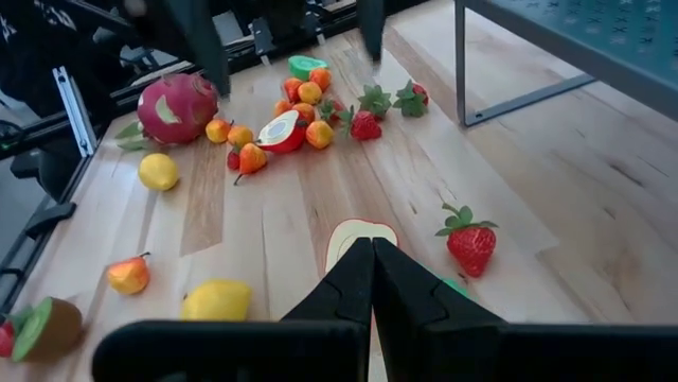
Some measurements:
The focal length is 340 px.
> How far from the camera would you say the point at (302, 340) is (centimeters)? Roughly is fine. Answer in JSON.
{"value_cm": 3}
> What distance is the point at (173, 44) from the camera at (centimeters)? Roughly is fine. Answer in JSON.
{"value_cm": 21}
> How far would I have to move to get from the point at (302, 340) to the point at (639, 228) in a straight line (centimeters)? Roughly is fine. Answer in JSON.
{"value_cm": 29}
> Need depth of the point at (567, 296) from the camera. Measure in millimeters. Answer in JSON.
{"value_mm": 218}
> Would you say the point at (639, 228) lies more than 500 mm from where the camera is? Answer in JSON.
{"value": false}
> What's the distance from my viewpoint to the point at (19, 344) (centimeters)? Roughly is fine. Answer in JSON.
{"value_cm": 28}
